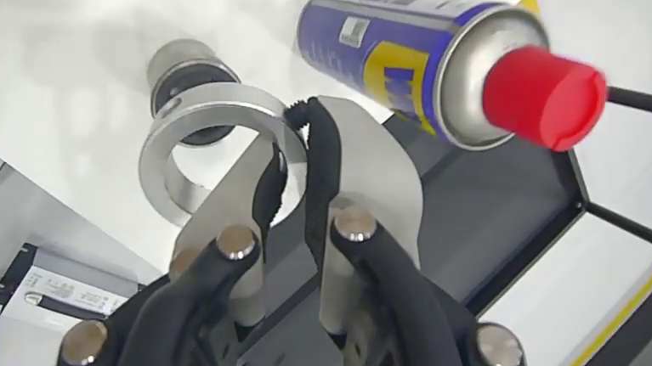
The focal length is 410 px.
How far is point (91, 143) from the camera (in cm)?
27.4
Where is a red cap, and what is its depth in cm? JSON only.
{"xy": [544, 97], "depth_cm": 13.4}
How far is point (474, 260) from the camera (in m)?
0.781
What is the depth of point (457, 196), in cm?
70.2
